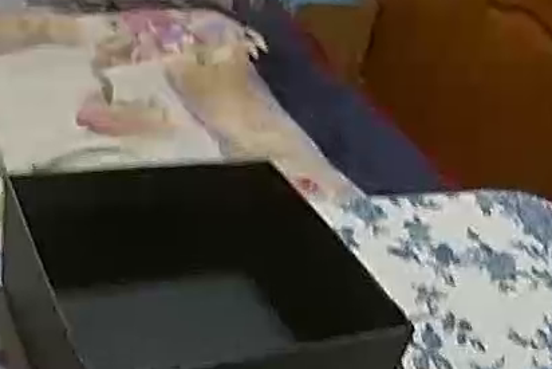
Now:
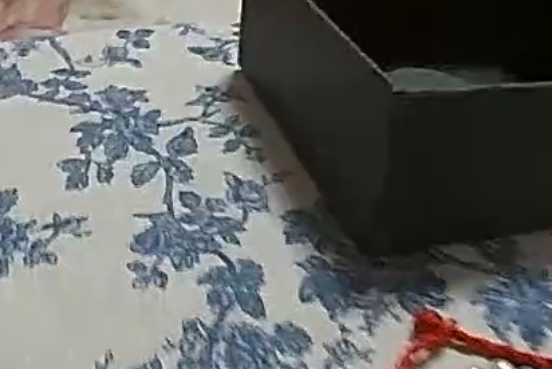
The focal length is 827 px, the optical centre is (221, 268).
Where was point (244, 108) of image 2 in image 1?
out of view
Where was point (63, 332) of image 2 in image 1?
out of view
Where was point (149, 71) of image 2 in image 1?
out of view
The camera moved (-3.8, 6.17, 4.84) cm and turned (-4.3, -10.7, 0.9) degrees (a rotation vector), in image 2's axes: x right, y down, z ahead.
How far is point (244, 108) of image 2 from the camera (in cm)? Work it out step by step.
Same point in image 1: out of view, so can't triangulate
Depth by eye ≈ 31.1 cm
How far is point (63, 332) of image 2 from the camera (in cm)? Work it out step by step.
Same point in image 1: out of view, so can't triangulate
Depth by eye ≈ 21.5 cm
